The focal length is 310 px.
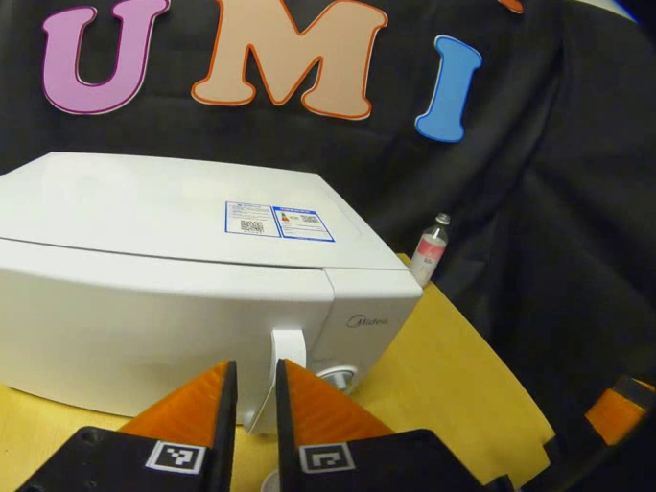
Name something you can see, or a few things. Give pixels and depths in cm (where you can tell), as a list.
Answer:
- white door handle [287, 352]
- round knob [339, 375]: 22.6 cm
- small bottle [429, 250]: 56.7 cm
- white microwave [126, 304]: 13.6 cm

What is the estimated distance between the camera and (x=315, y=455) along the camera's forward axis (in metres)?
0.065

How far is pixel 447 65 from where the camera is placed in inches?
20.78

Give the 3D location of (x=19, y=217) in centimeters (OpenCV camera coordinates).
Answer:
(-21.1, -2.1, 13.1)

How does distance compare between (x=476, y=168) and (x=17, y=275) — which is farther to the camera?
(x=476, y=168)

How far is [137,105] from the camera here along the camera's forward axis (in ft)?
1.390

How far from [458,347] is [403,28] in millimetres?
693

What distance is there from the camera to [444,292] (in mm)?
861

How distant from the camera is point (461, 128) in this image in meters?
0.624

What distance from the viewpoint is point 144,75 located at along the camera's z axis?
0.394 m

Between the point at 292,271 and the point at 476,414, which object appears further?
the point at 476,414

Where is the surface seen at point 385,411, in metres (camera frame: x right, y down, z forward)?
(0.088, 0.244, 0.345)

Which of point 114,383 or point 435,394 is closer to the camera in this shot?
point 114,383

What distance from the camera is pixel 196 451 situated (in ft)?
0.199

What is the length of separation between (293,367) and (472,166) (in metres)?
0.709

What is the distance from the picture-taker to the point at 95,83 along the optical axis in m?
0.373

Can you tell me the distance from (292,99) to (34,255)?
0.504m

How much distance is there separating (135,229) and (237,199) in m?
0.102
